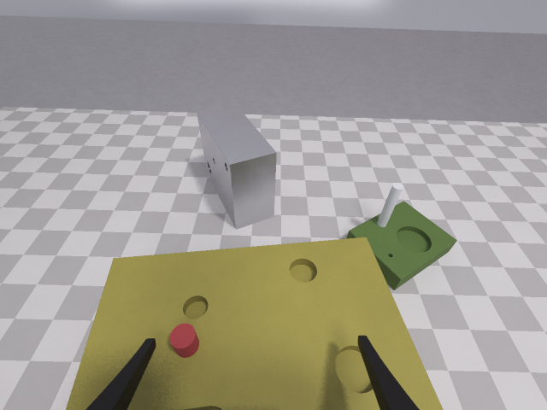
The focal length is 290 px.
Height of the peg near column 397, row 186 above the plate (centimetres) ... 5.0
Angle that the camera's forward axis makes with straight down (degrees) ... 45
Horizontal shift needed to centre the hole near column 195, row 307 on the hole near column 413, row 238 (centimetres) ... 20.4
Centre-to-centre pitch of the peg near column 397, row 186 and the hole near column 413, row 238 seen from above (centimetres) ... 3.2
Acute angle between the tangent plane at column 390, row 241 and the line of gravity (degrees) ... 90
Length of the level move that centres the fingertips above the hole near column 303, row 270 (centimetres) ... 6.7
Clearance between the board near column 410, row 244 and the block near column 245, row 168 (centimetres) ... 7.9
